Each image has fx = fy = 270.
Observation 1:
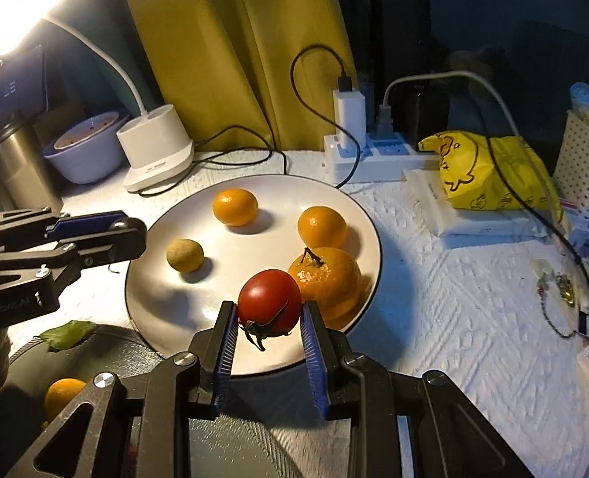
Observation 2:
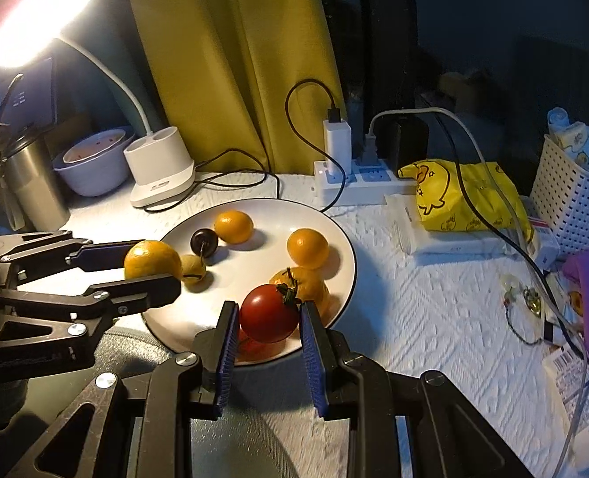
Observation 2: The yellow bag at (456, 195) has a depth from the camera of 0.21 metres.
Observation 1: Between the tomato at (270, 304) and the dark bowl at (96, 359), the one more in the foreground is the tomato.
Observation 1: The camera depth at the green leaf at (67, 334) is 0.15 metres.
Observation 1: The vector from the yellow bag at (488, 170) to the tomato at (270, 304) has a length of 0.19 metres.
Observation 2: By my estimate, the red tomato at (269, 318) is 0.11 metres from the camera.
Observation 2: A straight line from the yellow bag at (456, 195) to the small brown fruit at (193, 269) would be 0.24 metres long.
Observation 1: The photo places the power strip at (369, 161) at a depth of 0.25 metres.
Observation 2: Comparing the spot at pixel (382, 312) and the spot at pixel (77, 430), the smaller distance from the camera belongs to the spot at pixel (77, 430).
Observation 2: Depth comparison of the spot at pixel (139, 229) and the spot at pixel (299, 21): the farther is the spot at pixel (139, 229).
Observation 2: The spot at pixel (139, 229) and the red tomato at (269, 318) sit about 0.26 metres from each other.
